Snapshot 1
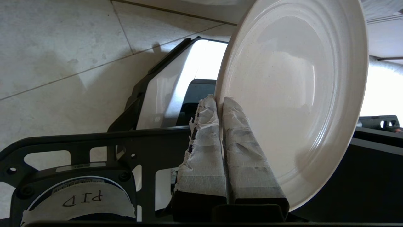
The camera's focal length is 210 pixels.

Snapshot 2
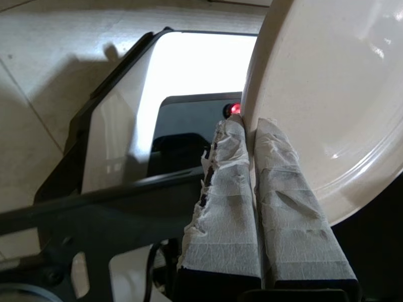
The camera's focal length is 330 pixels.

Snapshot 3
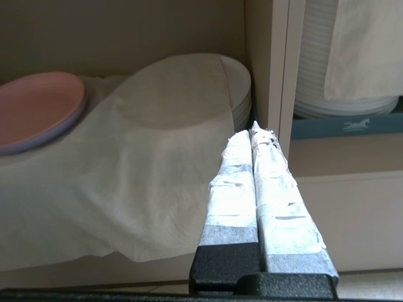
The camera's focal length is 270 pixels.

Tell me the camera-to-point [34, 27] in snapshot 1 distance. About 0.493 m from the camera.
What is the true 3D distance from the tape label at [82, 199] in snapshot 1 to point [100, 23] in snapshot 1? 0.534 m
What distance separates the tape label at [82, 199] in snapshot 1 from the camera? About 0.161 m.
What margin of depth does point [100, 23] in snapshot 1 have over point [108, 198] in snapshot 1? That's about 0.382 m.
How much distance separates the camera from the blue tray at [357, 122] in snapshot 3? Around 0.410 m.
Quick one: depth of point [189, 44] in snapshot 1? Approximately 0.453 m.
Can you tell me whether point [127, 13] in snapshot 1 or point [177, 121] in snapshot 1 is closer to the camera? Pretty sure it's point [177, 121] in snapshot 1.
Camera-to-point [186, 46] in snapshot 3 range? About 0.593 m from the camera.
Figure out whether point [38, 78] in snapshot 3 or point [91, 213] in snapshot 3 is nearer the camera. That's point [91, 213] in snapshot 3.
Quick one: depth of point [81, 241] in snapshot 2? Its depth is about 0.219 m.
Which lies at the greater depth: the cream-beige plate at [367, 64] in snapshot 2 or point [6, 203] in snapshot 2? Point [6, 203] in snapshot 2, I'd say.
